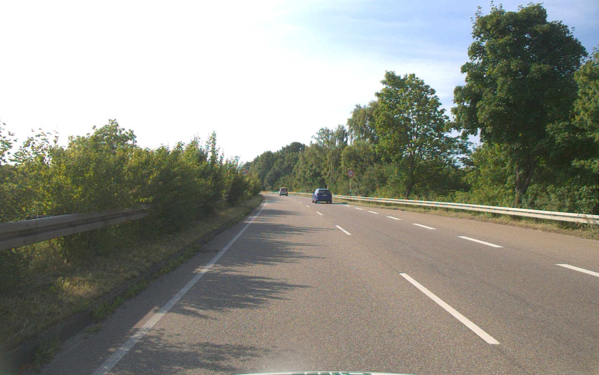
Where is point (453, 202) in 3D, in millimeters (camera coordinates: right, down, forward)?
(10624, 1245, 35851)

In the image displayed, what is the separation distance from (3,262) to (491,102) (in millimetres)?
23885

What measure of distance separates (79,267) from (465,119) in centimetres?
2279

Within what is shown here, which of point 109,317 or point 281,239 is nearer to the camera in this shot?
point 109,317

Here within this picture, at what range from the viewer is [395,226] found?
68.8 feet

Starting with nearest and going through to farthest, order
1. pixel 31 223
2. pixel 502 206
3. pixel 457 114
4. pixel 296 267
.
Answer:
pixel 31 223 < pixel 296 267 < pixel 457 114 < pixel 502 206

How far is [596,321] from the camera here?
606cm

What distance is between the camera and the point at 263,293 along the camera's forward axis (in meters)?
7.32

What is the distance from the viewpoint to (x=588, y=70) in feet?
63.4

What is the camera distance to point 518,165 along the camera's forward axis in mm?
27244

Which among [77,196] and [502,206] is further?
[502,206]

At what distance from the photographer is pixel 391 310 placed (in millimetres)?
6481

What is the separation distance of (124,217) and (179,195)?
2599 mm

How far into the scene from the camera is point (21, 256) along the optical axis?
19.6 feet

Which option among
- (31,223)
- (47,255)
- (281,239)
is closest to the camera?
(31,223)

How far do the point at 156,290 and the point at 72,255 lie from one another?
4.89 feet

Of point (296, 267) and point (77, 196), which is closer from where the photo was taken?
point (77, 196)

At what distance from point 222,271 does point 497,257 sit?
250 inches

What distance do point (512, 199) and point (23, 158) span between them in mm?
25316

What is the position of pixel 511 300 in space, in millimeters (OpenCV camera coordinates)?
(2924, 1562, 7108)

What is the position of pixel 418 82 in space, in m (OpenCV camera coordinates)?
(9.04, -7.72, 39.86)

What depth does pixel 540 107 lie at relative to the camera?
2598 centimetres

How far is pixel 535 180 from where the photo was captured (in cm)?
2660
